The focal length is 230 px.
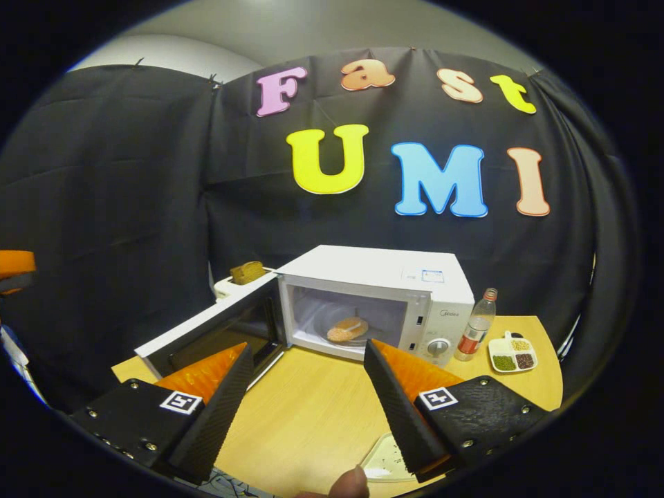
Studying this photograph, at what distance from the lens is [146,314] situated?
80.7cm

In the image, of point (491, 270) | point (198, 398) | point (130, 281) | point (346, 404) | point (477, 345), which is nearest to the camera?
point (198, 398)

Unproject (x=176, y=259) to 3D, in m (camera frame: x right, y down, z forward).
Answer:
(-0.719, 0.054, 0.841)

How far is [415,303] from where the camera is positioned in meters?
0.37

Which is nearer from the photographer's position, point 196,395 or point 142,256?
point 196,395

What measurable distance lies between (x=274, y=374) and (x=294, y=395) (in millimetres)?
82

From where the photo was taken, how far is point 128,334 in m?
0.76

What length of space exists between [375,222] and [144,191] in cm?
107.0

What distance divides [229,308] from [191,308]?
0.80 m

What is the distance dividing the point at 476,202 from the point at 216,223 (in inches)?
41.19

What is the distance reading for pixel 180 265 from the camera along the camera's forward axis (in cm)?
85.0

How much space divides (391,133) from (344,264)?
0.57 metres

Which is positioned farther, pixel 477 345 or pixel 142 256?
pixel 142 256

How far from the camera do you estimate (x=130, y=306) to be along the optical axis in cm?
77.1

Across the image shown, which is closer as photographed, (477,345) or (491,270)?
(477,345)

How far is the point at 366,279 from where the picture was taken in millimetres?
416

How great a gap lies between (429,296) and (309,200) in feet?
2.03

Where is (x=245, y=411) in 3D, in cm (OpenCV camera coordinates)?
(-15.5, 35.9, 29.1)

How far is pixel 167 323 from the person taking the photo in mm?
847

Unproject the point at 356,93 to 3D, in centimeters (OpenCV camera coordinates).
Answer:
(12.1, -69.9, 67.2)

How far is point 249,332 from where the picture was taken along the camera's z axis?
37.1 cm

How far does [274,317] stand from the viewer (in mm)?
464

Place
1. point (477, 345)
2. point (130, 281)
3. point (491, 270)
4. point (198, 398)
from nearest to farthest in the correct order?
point (198, 398) → point (477, 345) → point (491, 270) → point (130, 281)
